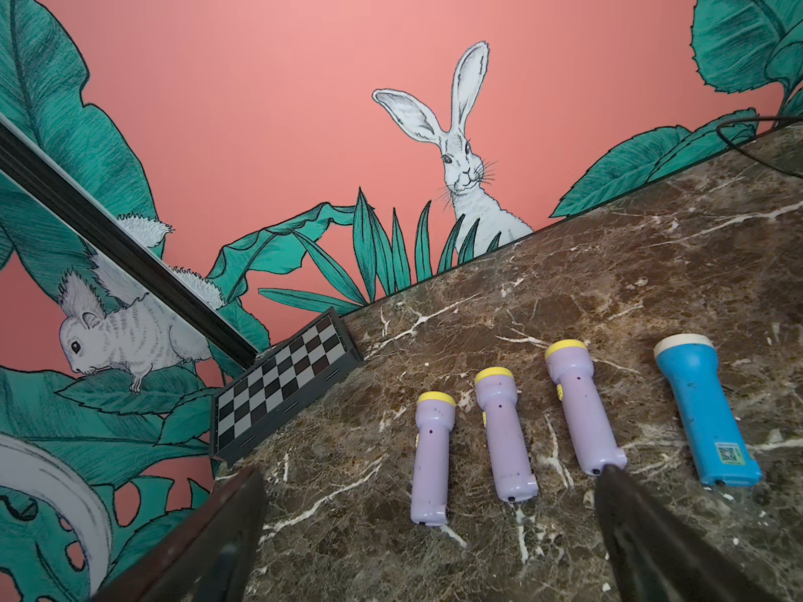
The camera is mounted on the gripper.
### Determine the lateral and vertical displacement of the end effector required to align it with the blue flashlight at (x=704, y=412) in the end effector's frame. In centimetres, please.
23 cm to the right, 13 cm down

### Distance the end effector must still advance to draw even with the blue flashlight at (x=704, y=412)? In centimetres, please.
15 cm

